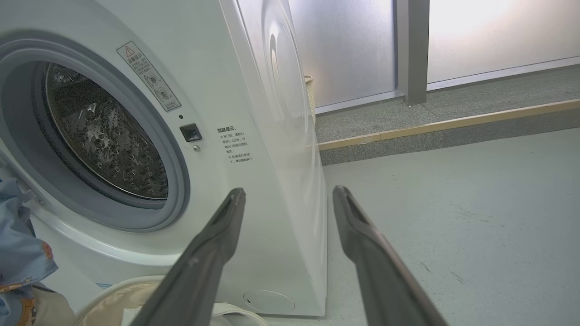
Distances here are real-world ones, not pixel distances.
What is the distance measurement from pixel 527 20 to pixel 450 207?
93.8 cm

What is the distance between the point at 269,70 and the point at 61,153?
0.431m

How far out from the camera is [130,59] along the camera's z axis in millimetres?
236

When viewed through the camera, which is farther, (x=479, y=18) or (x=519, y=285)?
(x=479, y=18)

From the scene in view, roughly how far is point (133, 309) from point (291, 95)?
564 mm

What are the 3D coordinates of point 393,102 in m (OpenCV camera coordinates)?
(0.522, -0.296, 1.091)

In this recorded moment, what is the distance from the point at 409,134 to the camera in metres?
0.890

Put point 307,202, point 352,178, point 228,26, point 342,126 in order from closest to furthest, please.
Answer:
1. point 228,26
2. point 307,202
3. point 352,178
4. point 342,126

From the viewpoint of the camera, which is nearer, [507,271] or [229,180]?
[229,180]

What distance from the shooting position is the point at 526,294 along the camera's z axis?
0.420m

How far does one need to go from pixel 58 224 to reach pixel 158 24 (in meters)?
0.486

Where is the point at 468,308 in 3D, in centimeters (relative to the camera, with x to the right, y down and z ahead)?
(37.0, 29.8, 43.4)

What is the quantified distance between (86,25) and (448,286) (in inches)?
29.59

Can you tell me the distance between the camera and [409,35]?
0.903 metres

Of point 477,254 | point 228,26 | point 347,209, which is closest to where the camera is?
point 347,209

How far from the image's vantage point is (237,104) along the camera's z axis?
23.0cm

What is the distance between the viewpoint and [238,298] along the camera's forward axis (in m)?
0.460

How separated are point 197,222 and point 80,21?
299mm

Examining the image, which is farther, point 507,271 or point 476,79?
point 476,79

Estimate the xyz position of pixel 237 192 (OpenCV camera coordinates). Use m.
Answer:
(-0.022, 0.014, 0.100)

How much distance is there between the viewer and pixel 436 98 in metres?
1.032

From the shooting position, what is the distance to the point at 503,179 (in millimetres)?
689

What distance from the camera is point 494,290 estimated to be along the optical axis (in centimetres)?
44.6
